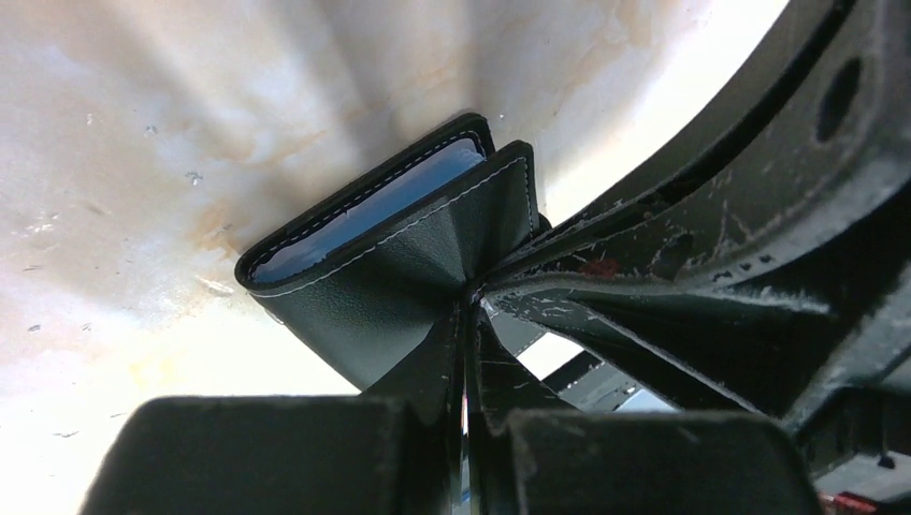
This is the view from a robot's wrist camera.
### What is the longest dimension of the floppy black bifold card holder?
about 7cm

